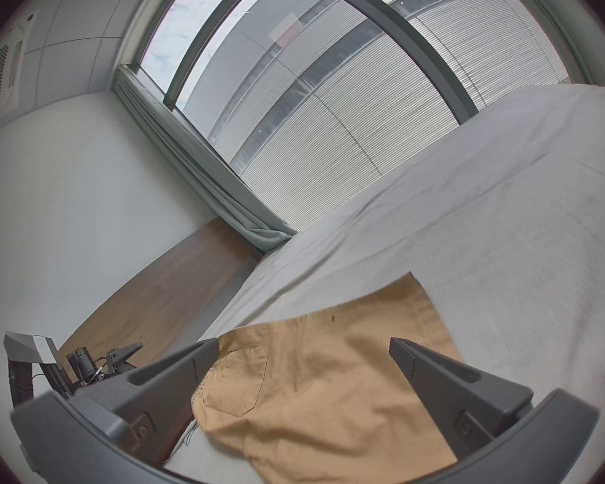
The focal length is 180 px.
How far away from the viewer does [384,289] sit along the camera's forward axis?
234mm

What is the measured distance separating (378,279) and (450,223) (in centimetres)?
15.5

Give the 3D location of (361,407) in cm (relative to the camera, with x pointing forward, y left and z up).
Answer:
(13.0, -5.6, -15.6)

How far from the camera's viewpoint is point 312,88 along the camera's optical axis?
2.842ft

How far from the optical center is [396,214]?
42.9 cm

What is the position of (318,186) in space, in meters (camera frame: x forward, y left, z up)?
(1.118, -0.102, 0.343)

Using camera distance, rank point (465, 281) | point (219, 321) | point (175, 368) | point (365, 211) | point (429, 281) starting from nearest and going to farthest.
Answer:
point (175, 368) → point (465, 281) → point (429, 281) → point (365, 211) → point (219, 321)

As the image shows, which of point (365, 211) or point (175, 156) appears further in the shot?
point (175, 156)

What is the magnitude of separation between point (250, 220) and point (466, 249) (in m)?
1.217

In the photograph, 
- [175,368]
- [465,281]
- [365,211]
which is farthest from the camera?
[365,211]

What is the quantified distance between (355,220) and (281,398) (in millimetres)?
539

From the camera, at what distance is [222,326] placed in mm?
702

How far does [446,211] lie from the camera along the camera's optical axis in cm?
28.4

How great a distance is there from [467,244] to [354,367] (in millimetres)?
218

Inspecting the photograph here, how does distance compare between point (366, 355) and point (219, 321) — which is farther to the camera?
point (219, 321)

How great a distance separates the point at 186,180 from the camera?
1269 millimetres

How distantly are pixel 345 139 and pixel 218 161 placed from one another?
83.2 centimetres

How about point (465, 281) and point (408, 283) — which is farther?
point (408, 283)

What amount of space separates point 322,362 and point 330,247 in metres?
0.391

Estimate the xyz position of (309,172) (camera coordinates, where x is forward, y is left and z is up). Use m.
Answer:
(1.097, -0.045, 0.425)

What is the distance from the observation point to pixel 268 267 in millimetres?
1002

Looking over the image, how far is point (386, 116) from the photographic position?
82.2cm

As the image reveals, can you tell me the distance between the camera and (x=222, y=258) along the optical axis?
1185 mm
